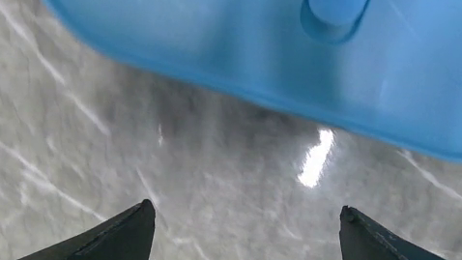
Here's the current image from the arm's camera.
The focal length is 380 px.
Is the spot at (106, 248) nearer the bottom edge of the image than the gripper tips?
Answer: Yes.
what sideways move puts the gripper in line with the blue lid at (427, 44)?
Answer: 6.0 cm to the right, approximately.
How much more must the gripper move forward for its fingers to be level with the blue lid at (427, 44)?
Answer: Approximately 2.9 cm.
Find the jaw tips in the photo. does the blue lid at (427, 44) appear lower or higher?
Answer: The blue lid at (427, 44) is higher in the photo.
